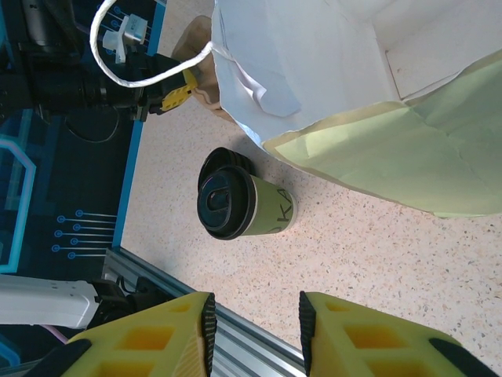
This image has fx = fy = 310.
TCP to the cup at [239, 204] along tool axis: 23 cm
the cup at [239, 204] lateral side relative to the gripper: left
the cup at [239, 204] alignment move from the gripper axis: left 2 cm, down 9 cm
